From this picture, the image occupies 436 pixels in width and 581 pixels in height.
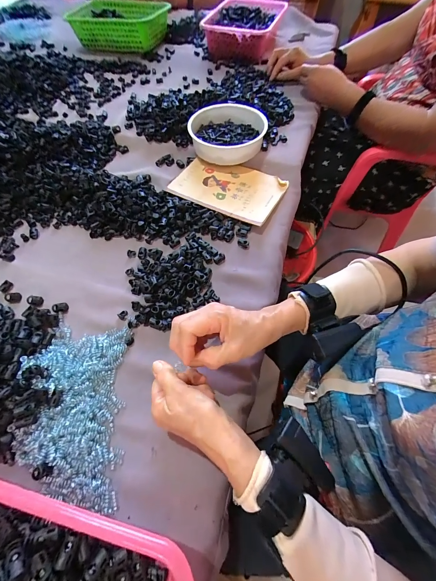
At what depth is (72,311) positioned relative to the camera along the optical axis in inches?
14.91

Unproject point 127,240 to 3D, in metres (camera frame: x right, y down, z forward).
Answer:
(-0.164, -0.091, 0.448)

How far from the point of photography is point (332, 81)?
68.2 cm

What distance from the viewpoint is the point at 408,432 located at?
196 mm

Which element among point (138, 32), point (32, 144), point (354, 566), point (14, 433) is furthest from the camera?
point (138, 32)

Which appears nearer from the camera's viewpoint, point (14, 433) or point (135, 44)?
point (14, 433)

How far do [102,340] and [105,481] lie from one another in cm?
16.3

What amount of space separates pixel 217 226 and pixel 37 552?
1.445ft

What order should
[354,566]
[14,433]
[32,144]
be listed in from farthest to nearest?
1. [32,144]
2. [14,433]
3. [354,566]

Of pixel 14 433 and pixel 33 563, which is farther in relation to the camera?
pixel 14 433

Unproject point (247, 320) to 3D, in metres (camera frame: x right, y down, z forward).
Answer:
(0.033, 0.034, 0.274)

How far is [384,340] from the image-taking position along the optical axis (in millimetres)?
273

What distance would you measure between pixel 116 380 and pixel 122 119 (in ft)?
1.997

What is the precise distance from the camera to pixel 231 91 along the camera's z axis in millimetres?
624

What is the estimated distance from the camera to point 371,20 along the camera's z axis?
1711 mm

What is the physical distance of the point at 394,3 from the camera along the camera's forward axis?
5.495 feet

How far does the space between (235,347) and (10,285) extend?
1.244ft

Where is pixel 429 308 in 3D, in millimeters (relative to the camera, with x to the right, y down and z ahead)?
(200, 17, 234)

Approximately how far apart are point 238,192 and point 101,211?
0.853 feet

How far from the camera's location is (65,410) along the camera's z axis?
30.0 centimetres

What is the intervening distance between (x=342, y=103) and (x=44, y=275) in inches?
37.20

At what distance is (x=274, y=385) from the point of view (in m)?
0.786

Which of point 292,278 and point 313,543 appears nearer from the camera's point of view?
point 313,543
